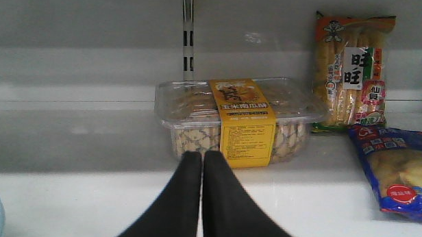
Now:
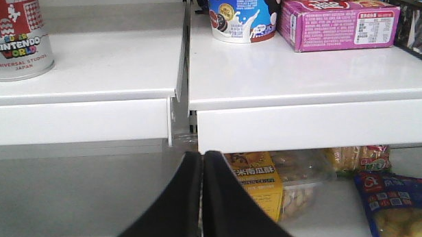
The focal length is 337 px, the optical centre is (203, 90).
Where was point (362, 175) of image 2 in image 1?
[356, 127]
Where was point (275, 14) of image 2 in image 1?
out of view
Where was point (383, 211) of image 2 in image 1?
[377, 153]
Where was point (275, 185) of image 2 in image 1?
[269, 117]
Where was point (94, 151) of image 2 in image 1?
[85, 104]
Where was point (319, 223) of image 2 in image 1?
[312, 166]
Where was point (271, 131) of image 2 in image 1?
out of view
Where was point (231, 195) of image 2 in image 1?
on the gripper
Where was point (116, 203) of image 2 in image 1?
[106, 146]
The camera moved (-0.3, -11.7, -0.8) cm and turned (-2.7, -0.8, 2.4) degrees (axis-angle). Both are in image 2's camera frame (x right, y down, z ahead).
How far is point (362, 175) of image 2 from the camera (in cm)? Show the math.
Same point in image 1: (356, 127)
Lens distortion: small
With the camera's turn undone = (356, 127) rotated by (2.7, 0.8, -2.4) degrees = (362, 105)
Disparity in y = 105 - 175 = -70 px
Pixels from centre = 105 - 90 = 15 px
Depth = (focal length * move down - pixels from centre * move ahead) / disparity = (337 * (-11.7) - 15 * (-0.8)) / (-70) = (-3942.9 - (-12)) / (-70) = -3930.9 / (-70) = 56.2 cm
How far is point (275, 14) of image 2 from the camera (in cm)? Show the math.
Same point in image 1: out of view, so can't triangulate
Depth by eye ~ 33.6 cm
